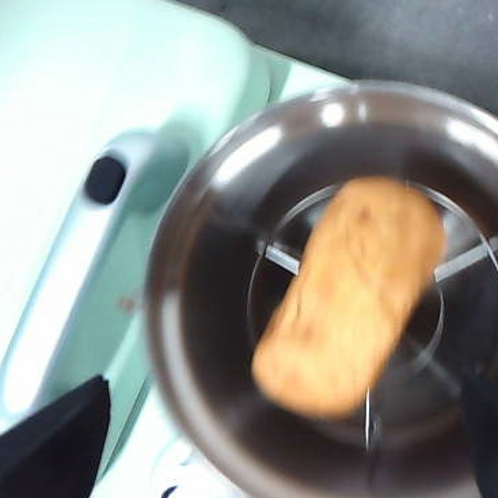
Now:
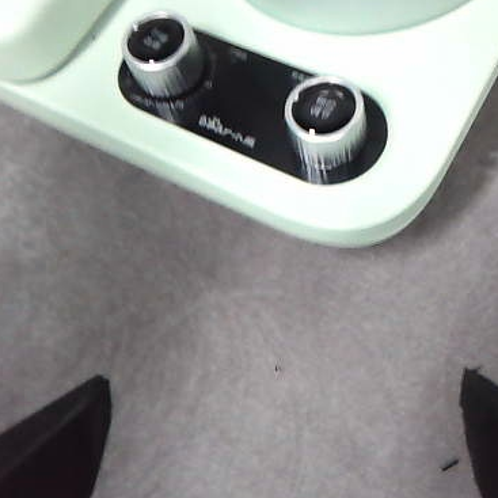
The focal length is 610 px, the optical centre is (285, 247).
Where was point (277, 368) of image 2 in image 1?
out of view
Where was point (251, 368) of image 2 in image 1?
out of view
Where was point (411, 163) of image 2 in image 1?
out of view
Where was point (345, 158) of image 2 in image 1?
out of view
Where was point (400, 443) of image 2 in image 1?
out of view
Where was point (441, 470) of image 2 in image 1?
out of view
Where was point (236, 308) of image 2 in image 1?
out of view
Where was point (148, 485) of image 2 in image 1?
out of view
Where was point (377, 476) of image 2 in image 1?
out of view
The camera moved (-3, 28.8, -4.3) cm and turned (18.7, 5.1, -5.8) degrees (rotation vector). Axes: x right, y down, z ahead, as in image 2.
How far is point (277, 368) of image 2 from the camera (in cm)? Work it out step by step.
Same point in image 1: out of view, so can't triangulate
Estimated depth ≈ 28.6 cm
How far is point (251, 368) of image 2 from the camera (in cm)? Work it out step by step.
Same point in image 1: out of view, so can't triangulate
Estimated depth ≈ 28.7 cm
